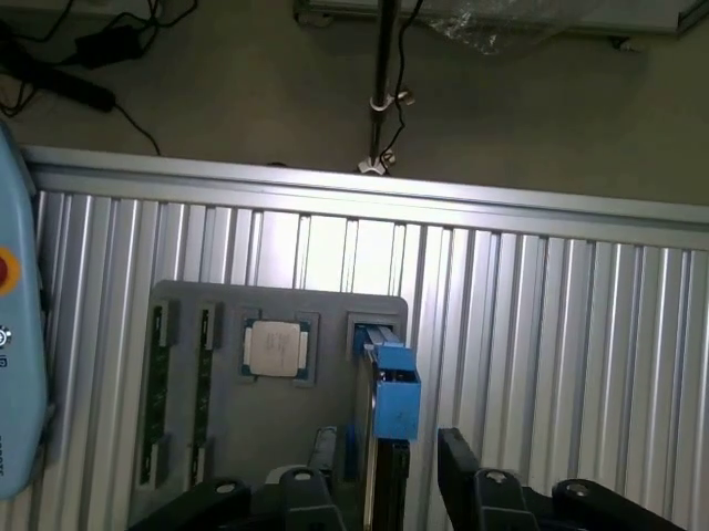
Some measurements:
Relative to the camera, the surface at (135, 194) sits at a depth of 35.8 centimeters.
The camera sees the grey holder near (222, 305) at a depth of 34.9 centimeters.
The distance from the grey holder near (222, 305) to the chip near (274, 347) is 5.6 centimeters.
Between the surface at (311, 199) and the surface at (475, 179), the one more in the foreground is the surface at (311, 199).
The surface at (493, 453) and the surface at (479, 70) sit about 111.3 centimeters from each other.
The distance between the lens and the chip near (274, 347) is 33.4 centimeters.
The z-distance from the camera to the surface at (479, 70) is 118.8 centimeters.
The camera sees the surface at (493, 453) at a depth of 35.3 centimeters.
